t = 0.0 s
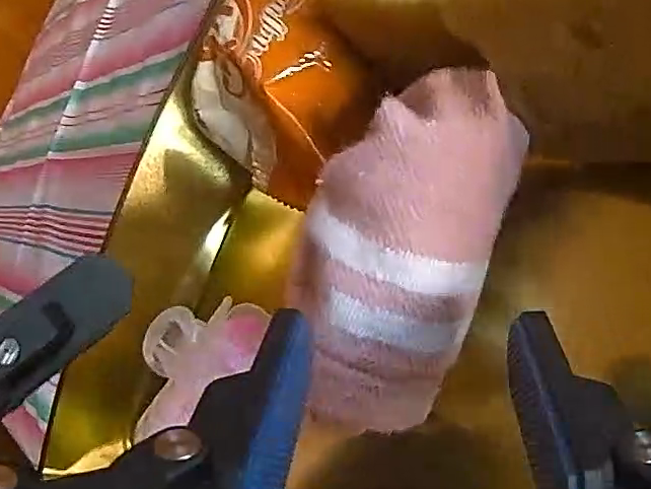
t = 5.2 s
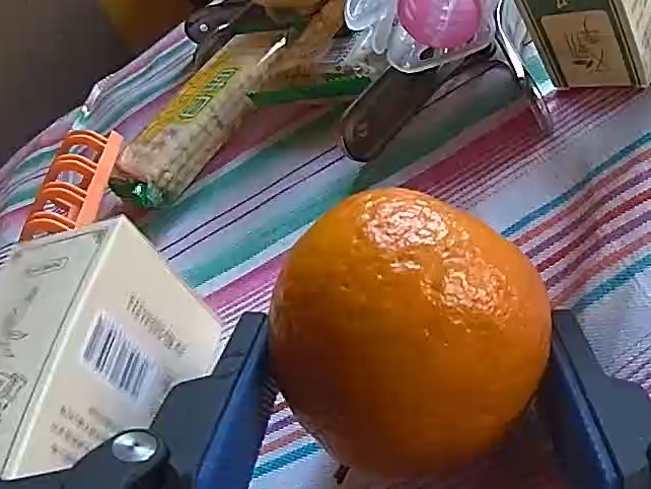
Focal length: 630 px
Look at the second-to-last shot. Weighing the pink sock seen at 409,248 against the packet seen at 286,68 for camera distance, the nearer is the pink sock.
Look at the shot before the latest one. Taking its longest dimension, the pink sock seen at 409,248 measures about 3.6 in.
